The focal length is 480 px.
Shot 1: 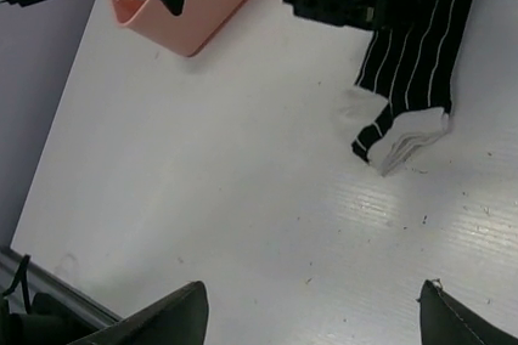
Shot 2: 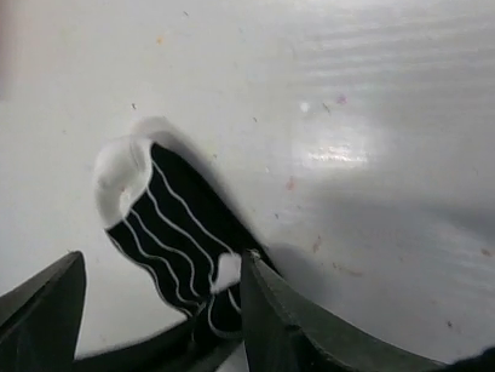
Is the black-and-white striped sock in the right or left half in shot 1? right
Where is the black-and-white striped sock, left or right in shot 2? left
